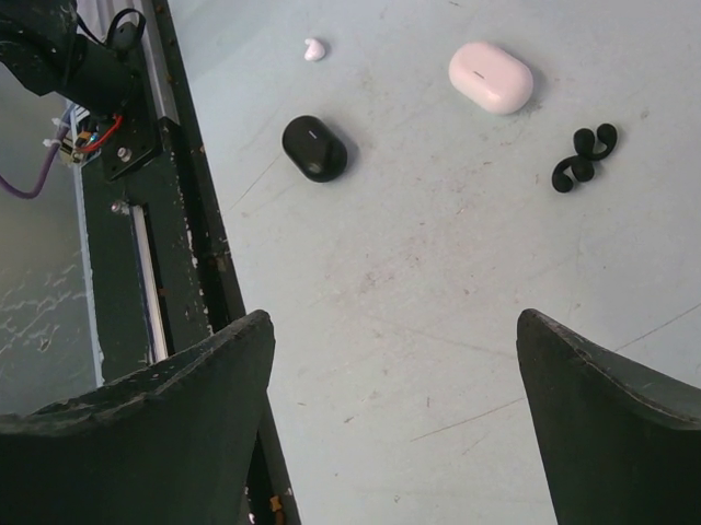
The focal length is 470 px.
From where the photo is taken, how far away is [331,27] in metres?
0.43

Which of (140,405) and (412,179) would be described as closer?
(140,405)

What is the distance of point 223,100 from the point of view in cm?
46.8

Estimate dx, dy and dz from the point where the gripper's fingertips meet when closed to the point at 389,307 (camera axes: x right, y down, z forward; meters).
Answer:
(0.014, 0.014, 0.183)

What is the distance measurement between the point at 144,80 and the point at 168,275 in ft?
0.73

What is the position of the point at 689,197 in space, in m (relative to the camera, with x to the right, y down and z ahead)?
(0.202, -0.039, 0.261)

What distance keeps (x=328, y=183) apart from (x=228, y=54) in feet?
0.67

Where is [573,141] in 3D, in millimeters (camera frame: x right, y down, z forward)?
(149, -81, 302)

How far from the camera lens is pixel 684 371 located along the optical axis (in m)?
0.24

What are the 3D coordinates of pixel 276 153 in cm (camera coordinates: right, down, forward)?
(-6.3, -9.5, 41.9)

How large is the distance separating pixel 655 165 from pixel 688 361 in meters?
0.12

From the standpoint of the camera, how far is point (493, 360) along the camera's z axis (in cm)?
28.9

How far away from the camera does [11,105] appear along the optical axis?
2.118ft

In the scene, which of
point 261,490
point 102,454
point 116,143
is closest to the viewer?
point 102,454

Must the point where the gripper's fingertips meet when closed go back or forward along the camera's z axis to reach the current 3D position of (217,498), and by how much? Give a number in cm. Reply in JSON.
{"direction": "back", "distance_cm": 4.3}

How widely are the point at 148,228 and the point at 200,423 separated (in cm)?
40.4

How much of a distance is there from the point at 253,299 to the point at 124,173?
0.22 m

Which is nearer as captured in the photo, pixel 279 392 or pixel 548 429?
pixel 548 429

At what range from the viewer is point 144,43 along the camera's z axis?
534 mm

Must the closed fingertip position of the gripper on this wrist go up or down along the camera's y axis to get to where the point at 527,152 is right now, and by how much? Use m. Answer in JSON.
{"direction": "up", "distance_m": 0.094}

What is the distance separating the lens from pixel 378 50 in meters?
0.40

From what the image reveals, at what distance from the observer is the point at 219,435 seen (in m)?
0.11

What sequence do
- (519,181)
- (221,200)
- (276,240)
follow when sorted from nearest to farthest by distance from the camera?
(519,181) → (276,240) → (221,200)

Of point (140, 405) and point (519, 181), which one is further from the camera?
point (519, 181)

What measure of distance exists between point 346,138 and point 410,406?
0.22 meters

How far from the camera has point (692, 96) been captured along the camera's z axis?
274mm

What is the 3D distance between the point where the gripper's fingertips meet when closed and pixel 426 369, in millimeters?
171
